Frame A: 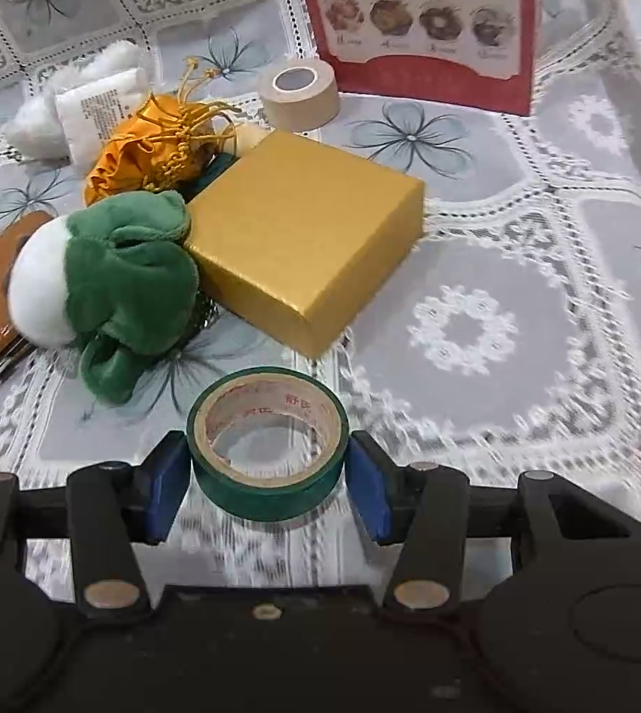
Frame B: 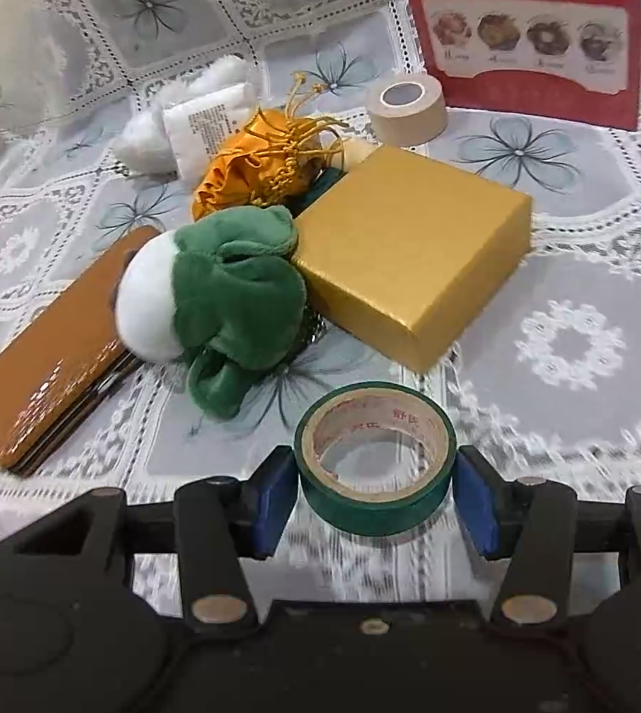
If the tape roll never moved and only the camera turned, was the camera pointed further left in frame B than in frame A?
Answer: Yes.
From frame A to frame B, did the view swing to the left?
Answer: Yes.
